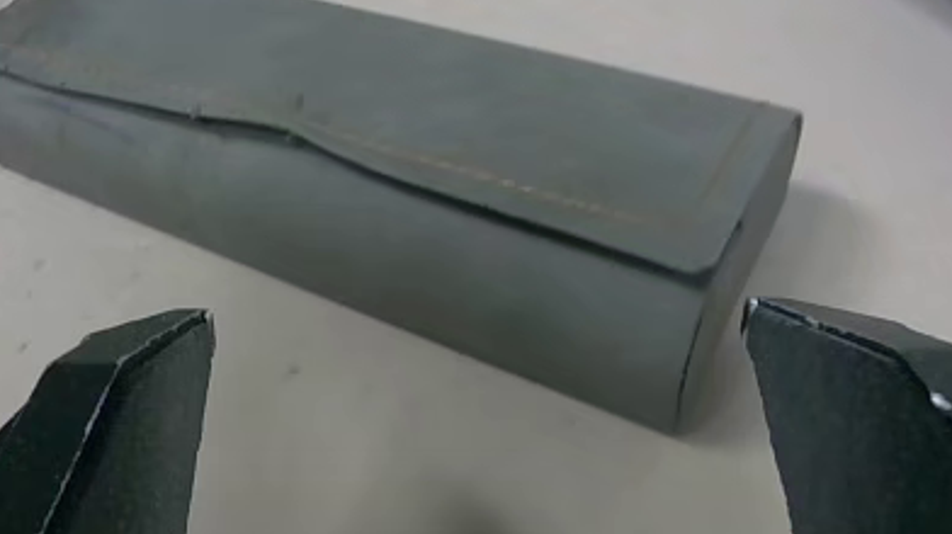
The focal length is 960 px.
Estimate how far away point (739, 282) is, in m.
0.144
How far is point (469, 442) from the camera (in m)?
0.141
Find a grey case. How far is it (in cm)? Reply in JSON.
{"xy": [557, 214], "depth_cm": 13.1}
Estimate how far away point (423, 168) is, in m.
0.142
